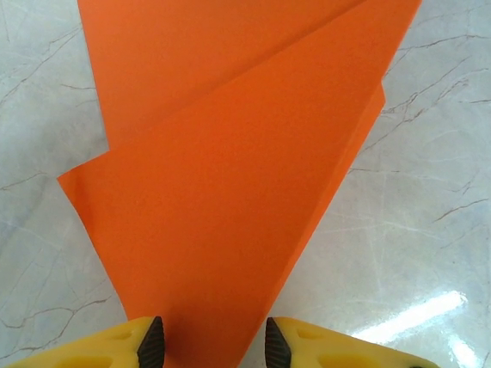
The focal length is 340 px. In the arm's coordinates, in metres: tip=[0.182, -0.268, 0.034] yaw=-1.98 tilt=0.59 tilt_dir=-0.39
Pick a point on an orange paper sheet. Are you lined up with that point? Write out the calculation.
Orange paper sheet: at (203, 208)
Going straight down, the gripper lands at: (213, 328)
Error right in the image ≈ -0.003 m
Error up in the image ≈ 0.036 m
Image right, in the arm's axes = (cos(yaw), sin(yaw)) = (cos(-1.98), sin(-1.98)) = (-0.398, -0.917)
Image up, in the arm's axes = (-sin(yaw), cos(yaw)) = (0.917, -0.398)
Move = error right × image right + error up × image up = -0.003 × (-0.398, -0.917) + 0.036 × (0.917, -0.398) = (0.034, -0.012) m
Target = tip + move = (0.182, -0.268) + (0.034, -0.012) = (0.216, -0.280) m
Length of the move = √(0.034² + (-0.012)²) = 0.036 m
Lined up (within 0.02 m)? 0.036 ≥ 0.02, so no
